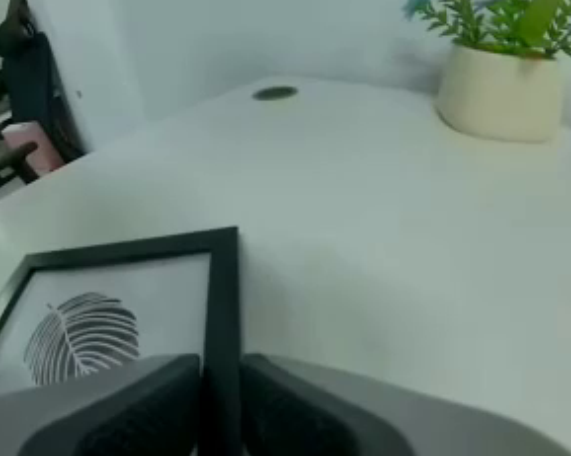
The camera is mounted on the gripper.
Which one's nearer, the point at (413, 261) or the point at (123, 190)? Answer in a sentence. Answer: Between the point at (123, 190) and the point at (413, 261), the nearer to the camera turns out to be the point at (413, 261).
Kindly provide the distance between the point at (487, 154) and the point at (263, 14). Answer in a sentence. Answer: The point at (263, 14) lies at a distance from the point at (487, 154) of about 43 centimetres.
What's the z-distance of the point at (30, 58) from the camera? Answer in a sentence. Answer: The distance between the camera and the point at (30, 58) comes out to 78 centimetres.
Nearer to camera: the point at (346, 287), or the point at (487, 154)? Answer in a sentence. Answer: Between the point at (346, 287) and the point at (487, 154), the one closer to the camera is the point at (346, 287).
